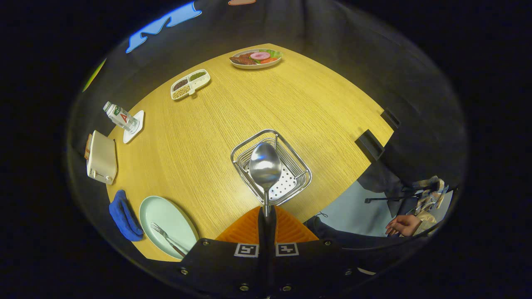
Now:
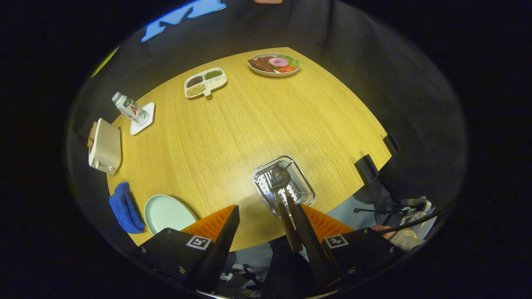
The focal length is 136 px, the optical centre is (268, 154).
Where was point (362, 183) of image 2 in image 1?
[368, 162]
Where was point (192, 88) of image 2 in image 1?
[177, 90]
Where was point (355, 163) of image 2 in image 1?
[356, 141]
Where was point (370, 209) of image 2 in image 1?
[382, 198]
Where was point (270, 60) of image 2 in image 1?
[251, 55]
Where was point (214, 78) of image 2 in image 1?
[198, 78]
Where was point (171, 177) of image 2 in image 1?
[161, 178]
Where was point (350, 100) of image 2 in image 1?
[338, 81]
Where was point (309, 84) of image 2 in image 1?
[292, 71]
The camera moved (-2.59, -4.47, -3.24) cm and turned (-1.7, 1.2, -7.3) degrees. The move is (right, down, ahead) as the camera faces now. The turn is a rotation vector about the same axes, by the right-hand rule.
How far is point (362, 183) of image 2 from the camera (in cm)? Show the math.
Same point in image 1: (368, 162)
Lens distortion: too large to triangulate
Depth by eye ≈ 29.3 cm
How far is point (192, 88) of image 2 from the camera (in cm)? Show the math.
Same point in image 1: (177, 90)
Lens distortion: too large to triangulate
Depth by eye ≈ 38.3 cm
